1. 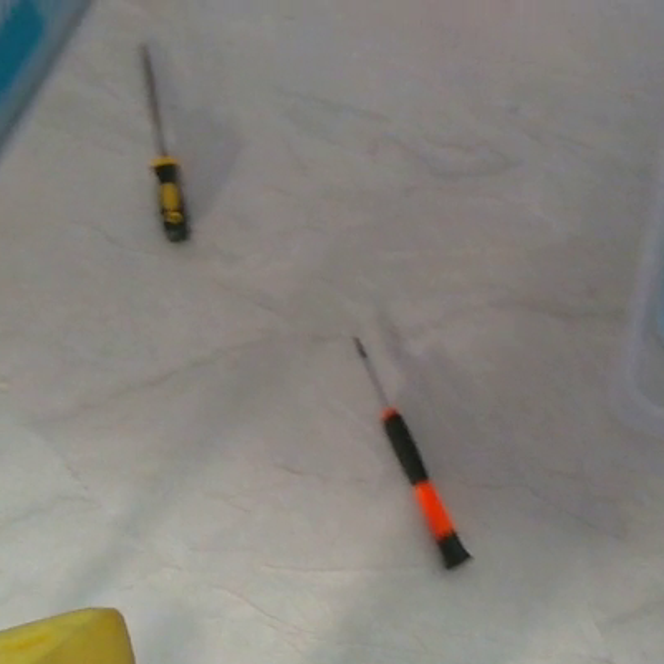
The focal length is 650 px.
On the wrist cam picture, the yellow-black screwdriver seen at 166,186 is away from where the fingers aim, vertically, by 0.6 inches up.
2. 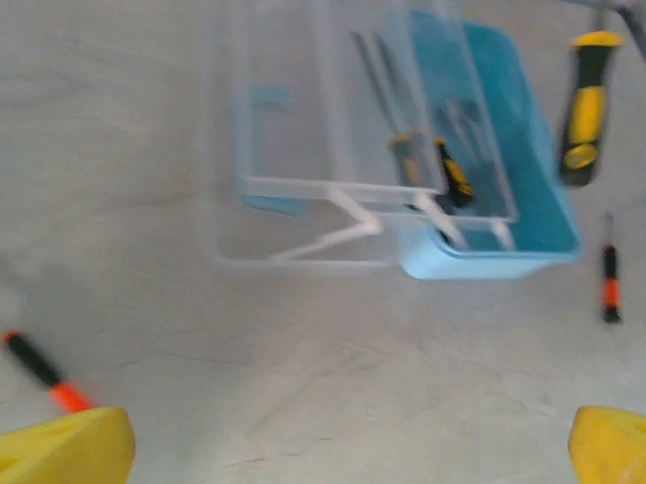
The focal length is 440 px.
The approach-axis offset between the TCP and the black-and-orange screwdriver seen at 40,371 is 5.7 inches.
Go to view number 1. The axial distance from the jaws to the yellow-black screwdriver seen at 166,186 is 13.8 inches.
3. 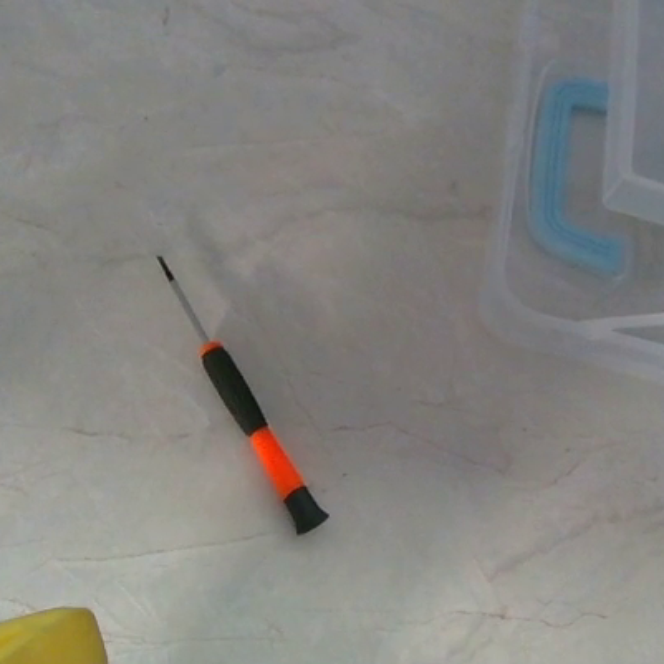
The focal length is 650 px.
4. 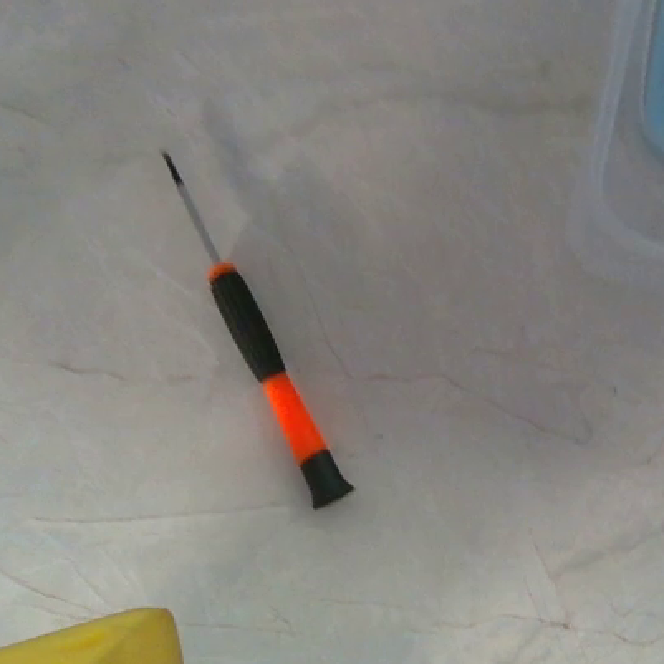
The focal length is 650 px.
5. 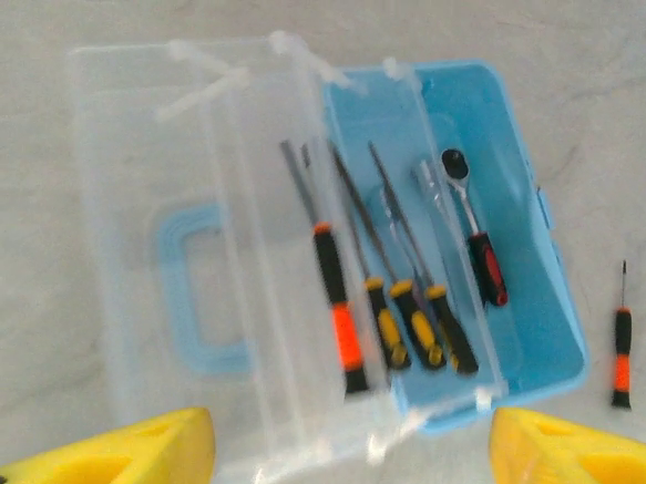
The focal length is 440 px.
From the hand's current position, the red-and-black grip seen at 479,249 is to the right.
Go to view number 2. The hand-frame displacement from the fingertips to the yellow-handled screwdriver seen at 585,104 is 3.8 inches right, 2.2 inches up and 4.6 inches forward.
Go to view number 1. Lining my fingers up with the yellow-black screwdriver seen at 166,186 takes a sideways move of 6.3 inches left.
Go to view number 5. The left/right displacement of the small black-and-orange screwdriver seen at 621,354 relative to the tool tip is 10.0 inches right.
